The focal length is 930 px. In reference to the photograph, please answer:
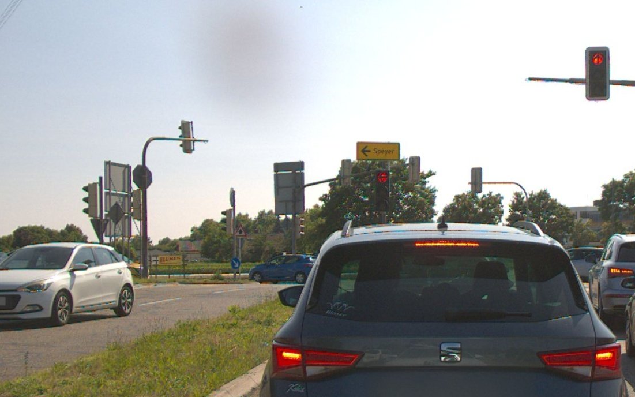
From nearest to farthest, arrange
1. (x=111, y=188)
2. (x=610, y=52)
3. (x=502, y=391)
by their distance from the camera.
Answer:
1. (x=502, y=391)
2. (x=610, y=52)
3. (x=111, y=188)

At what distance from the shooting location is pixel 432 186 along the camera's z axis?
70.9 meters

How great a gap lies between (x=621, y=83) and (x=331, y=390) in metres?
22.5

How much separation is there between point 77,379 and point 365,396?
5.97m

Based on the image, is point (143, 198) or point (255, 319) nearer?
point (255, 319)

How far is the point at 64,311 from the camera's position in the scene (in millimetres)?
17512

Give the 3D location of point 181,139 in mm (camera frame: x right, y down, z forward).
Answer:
(-5682, -2358, 40393)

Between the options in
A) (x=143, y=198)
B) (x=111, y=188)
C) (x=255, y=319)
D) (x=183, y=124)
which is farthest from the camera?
(x=183, y=124)

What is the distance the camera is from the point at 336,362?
4.01 metres

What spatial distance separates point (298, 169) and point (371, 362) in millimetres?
48758

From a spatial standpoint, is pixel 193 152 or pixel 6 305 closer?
pixel 6 305

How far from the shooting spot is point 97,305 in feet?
61.6

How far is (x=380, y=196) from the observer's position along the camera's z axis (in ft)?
220

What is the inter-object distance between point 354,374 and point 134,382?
18.9 ft

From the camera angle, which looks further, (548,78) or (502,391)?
(548,78)

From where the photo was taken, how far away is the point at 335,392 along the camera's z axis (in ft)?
13.1

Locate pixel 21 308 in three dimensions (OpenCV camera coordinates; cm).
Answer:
(-532, 190, 1738)

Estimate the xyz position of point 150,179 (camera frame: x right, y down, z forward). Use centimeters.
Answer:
(-659, -72, 3792)

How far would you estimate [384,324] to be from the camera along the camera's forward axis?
394 cm

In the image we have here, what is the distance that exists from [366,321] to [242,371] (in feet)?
20.8

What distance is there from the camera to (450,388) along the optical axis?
12.9 feet

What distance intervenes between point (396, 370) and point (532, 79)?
2245 cm

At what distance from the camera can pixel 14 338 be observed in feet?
50.0
